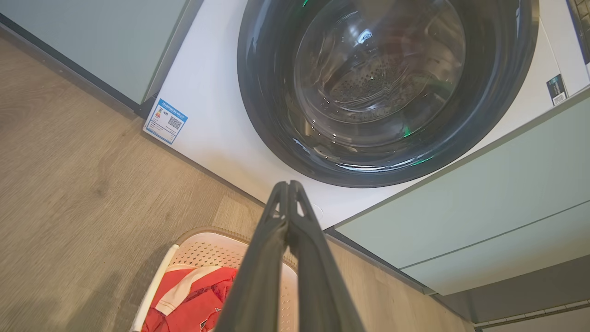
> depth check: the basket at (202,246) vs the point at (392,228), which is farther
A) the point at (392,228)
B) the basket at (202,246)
A
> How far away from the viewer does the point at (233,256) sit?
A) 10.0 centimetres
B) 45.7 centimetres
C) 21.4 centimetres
B
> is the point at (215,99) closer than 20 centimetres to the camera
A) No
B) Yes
A
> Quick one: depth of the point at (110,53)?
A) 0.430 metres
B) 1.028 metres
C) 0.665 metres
A
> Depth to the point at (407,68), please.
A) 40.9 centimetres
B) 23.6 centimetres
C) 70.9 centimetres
A
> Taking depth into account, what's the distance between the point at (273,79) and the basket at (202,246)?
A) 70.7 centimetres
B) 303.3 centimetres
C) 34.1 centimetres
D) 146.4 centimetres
C
